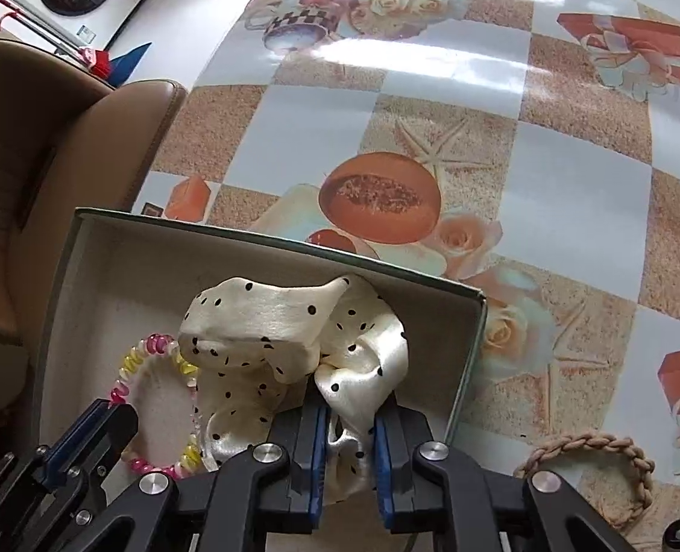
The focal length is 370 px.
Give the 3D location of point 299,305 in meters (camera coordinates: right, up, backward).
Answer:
(-0.011, -0.008, -0.099)

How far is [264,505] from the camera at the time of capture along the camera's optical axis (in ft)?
0.216

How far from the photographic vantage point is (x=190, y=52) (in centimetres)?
115.1

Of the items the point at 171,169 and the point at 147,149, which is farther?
the point at 147,149

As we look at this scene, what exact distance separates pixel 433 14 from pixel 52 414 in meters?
0.320

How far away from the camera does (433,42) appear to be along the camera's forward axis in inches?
6.30

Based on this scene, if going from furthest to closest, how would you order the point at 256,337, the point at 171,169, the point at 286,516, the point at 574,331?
the point at 171,169 > the point at 574,331 > the point at 256,337 > the point at 286,516

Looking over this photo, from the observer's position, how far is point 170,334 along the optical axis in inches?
6.49

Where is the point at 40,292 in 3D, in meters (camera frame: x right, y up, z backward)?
(-0.454, -0.020, -0.427)

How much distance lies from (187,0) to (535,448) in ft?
6.570

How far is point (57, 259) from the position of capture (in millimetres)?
421

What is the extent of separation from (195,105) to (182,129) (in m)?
0.019

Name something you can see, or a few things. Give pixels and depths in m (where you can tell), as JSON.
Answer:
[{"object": "patterned tablecloth", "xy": [563, 178], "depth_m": 0.129}, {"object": "braided beige hair tie", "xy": [637, 455]}, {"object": "cream polka-dot scrunchie", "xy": [257, 334], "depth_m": 0.095}]

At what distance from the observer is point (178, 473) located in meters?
0.144

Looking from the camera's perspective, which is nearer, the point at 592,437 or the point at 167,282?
the point at 592,437

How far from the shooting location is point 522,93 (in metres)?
0.141

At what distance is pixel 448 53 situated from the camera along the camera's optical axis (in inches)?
6.15

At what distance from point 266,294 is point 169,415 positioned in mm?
105
